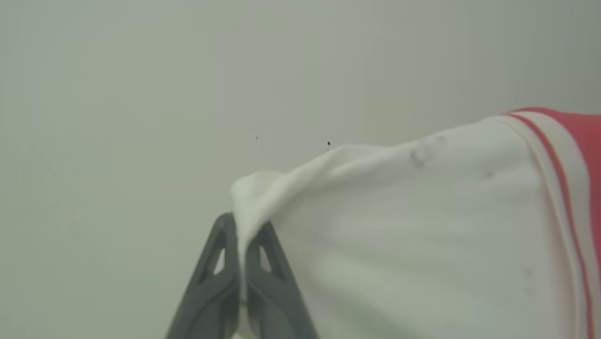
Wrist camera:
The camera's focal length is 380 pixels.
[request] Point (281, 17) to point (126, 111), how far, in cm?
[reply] 16.0 cm.
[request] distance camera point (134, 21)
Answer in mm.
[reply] 313 mm.
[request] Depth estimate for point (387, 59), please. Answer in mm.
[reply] 374 mm.
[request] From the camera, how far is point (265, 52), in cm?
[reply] 34.2 cm.
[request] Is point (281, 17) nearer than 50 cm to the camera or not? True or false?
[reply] True.
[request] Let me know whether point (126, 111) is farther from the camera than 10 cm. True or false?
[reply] True.
